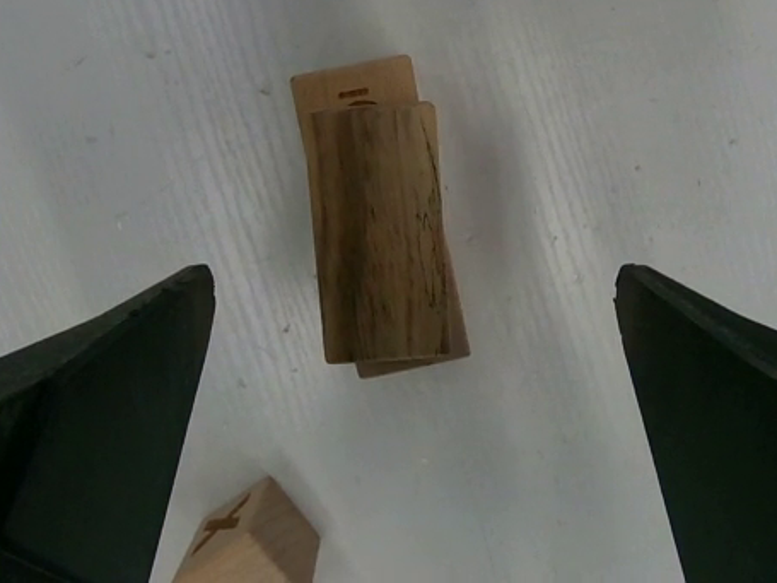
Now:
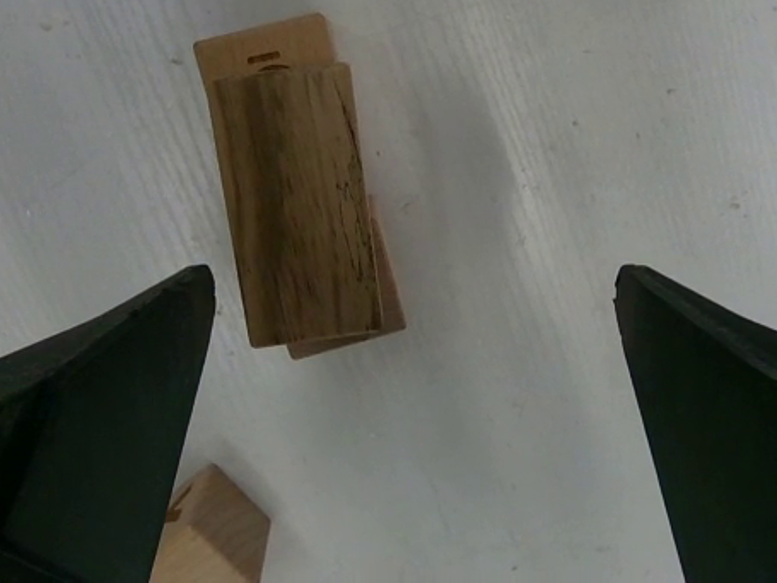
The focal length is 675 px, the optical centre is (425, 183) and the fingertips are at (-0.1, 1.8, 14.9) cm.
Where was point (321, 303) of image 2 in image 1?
[395, 326]
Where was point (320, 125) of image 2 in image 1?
[405, 158]
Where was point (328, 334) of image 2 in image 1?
[399, 355]
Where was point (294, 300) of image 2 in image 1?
[369, 321]
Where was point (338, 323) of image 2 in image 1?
[410, 346]
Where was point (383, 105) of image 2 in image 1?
[454, 142]
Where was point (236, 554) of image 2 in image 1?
[289, 566]
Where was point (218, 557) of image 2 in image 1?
[273, 567]
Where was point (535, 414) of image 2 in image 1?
[584, 450]
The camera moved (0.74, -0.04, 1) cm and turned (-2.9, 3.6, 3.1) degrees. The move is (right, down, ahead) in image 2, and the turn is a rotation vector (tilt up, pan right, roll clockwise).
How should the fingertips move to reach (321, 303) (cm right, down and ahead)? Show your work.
In image 1: (395, 326)
Lens distortion: small
With the camera's turn undone = (395, 326) rotated by (2.9, -3.6, -3.1) degrees = (360, 294)
Shift in x = 360 - 321 = 39 px
Pixels from centre = 360 - 425 = -65 px
Depth = (focal length * move right - pixels from centre * move ahead) / shift = (675 * 0.74 - (-65) * 1) / 39 = (499.5 - (-65)) / 39 = 564.5 / 39 = 14.5 cm
Right of the camera = (x - centre x) * depth / focal length = (321 - 425) * 14.5 / 675 = -2.2 cm
Down from the camera = (y - centre y) * depth / focal length = (303 - 183) * 14.5 / 675 = 2.6 cm
Offset = (right, down, depth) - fingertips = (-2.2, 2.6, 14.5) - (-0.1, 1.8, 14.9) = (-2.1, 0.8, -0.4) cm
Between the fingers? maybe
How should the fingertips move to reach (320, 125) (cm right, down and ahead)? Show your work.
In image 1: (405, 158)
Lens distortion: small
With the camera's turn undone = (405, 158) rotated by (2.9, -3.6, -3.1) degrees = (360, 126)
Shift in x = 360 - 320 = 40 px
Pixels from centre = 360 - 425 = -65 px
Depth = (focal length * move right - pixels from centre * move ahead) / shift = (675 * 0.74 - (-65) * 1) / 40 = (499.5 - (-65)) / 40 = 564.5 / 40 = 14.1 cm
Right of the camera = (x - centre x) * depth / focal length = (320 - 425) * 14.1 / 675 = -2.2 cm
Down from the camera = (y - centre y) * depth / focal length = (125 - 183) * 14.1 / 675 = -1.2 cm
Offset = (right, down, depth) - fingertips = (-2.2, -1.2, 14.1) - (-0.1, 1.8, 14.9) = (-2.1, -3.0, -0.8) cm
Between the fingers? no
